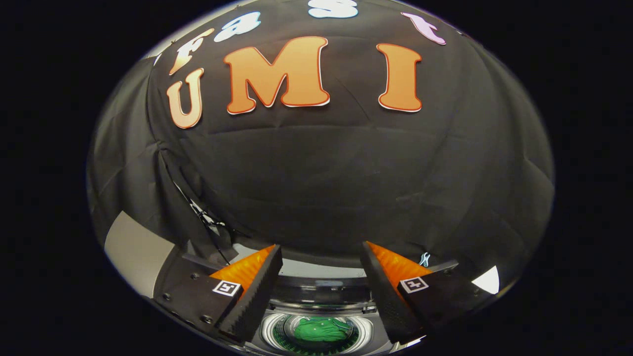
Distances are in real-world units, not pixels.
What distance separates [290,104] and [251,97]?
0.506 feet

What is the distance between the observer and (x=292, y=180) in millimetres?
662

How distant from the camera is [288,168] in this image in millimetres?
633

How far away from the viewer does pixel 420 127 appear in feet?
1.552

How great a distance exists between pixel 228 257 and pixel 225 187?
0.736 m

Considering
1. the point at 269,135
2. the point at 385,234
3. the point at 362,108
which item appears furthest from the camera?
the point at 385,234

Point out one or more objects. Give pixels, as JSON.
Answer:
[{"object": "round ribbed drum", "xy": [277, 332]}, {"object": "open washing machine", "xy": [316, 309]}]

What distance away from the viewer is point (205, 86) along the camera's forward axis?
43.1 centimetres

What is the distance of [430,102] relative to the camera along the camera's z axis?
41.2 cm

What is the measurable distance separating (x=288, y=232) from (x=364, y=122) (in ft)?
2.539

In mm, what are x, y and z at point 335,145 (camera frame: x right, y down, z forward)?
(68, -133, 561)

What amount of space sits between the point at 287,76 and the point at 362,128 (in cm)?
33.8

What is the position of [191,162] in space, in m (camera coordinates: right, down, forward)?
(-0.720, -0.108, 0.705)

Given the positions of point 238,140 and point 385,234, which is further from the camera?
point 385,234

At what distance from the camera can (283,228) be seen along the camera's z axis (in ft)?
2.803

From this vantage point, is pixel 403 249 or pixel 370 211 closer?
pixel 370 211

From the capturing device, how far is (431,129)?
46.5cm

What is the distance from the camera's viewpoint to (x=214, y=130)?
56.0 centimetres
